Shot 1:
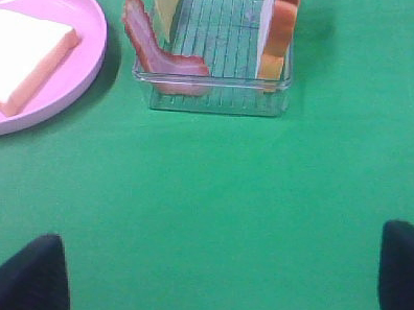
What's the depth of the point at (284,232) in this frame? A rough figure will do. ~15 inches
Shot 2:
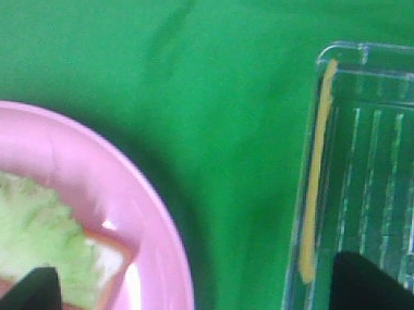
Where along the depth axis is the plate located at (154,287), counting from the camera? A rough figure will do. ~11 inches
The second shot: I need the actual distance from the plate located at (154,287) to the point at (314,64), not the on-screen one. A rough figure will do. ~6 inches
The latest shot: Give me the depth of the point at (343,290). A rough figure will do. ~4 inches
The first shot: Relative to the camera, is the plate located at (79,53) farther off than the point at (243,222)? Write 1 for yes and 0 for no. 1
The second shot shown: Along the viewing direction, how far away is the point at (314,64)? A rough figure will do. ~12 inches
